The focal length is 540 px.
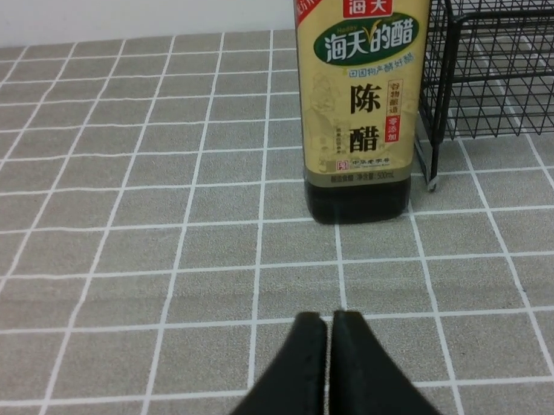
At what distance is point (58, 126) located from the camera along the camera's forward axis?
44.5cm

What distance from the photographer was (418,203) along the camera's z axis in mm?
355

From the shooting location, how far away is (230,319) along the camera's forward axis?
29.1 centimetres

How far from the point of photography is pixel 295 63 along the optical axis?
0.516 metres

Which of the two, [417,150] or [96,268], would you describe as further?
[417,150]

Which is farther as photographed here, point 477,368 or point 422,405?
point 477,368

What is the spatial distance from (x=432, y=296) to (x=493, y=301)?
33mm

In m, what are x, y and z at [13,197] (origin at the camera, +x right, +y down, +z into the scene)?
(-0.174, -0.006, 0.378)

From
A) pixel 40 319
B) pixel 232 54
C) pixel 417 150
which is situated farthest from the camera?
pixel 232 54

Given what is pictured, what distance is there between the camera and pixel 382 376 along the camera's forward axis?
3.35 inches

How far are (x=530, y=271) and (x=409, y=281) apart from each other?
7.2cm

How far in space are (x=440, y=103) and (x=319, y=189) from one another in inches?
3.68

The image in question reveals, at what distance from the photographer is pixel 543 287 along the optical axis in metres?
0.297

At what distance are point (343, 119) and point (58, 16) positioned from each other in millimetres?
379

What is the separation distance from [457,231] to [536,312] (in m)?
0.071

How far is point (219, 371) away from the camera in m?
0.267

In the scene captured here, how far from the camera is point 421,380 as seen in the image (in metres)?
0.256

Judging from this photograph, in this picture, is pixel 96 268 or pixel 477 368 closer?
pixel 477 368

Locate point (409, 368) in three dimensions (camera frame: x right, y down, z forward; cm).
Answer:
(6.5, 7.9, 26.2)

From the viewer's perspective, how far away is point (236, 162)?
40.0 cm

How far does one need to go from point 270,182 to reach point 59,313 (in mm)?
156

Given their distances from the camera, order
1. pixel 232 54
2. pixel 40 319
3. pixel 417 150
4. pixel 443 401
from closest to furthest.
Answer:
pixel 443 401 → pixel 40 319 → pixel 417 150 → pixel 232 54

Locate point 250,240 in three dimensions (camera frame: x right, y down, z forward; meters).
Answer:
(-0.016, 0.020, 0.336)
